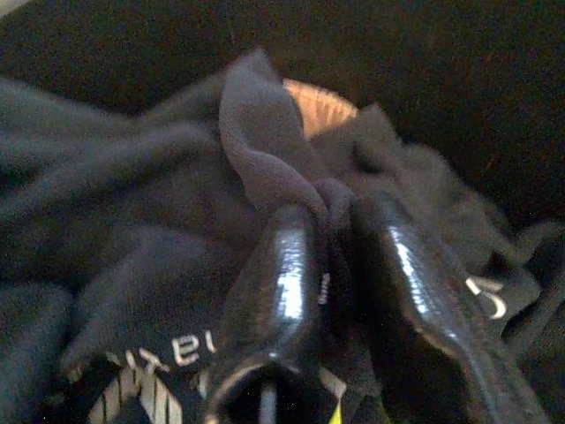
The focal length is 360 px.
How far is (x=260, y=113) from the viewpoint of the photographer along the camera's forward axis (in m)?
0.118

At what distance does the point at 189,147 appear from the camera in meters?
0.119

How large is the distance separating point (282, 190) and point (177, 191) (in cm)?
3.8

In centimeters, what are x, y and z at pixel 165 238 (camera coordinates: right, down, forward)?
(-3.5, 0.8, 10.7)

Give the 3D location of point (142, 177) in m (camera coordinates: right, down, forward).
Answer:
(-0.045, -0.011, 0.115)

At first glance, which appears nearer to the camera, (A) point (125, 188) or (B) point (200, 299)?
(B) point (200, 299)

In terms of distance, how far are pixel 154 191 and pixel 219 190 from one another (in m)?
0.021

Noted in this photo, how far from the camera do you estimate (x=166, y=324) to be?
90mm

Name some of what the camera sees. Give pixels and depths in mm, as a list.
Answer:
- black garment (264, 150): 115 mm

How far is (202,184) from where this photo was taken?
0.118 m

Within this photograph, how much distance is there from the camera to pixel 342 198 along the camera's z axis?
0.316ft

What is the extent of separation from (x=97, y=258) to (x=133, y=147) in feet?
0.120

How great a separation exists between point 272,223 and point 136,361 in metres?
0.048

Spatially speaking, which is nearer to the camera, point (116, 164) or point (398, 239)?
point (398, 239)

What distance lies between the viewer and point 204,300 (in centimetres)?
9.4

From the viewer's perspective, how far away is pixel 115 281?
94 millimetres

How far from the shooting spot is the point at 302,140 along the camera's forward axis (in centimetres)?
12.5

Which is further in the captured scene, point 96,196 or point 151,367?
point 96,196
